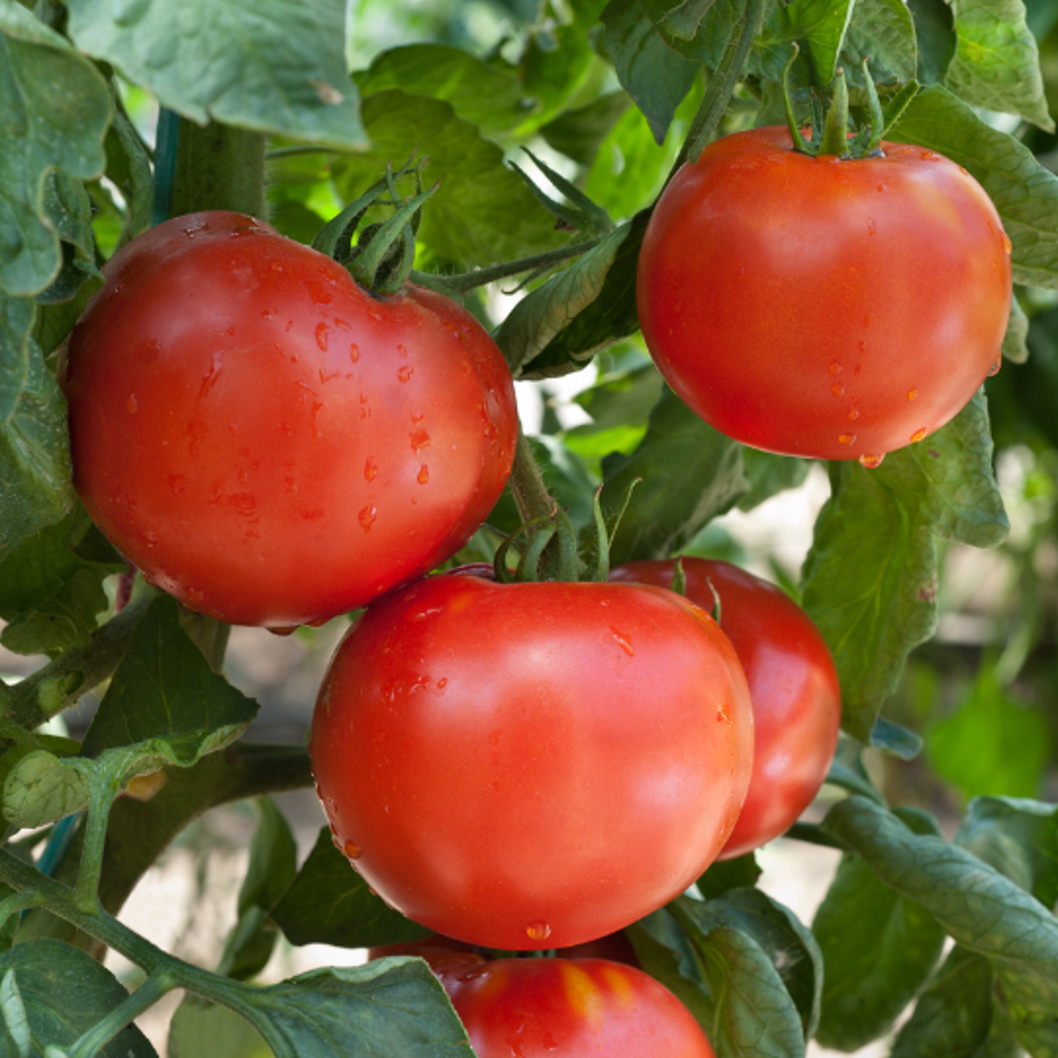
From the image, the width of the ripe tomato located at (281, 424) is estimated at 0.076 m.
The ripe tomato located at (281, 424) lies at a distance from the green leaf located at (896, 555) of about 0.179 m.
The depth of the green leaf located at (896, 555) is 0.447 m.
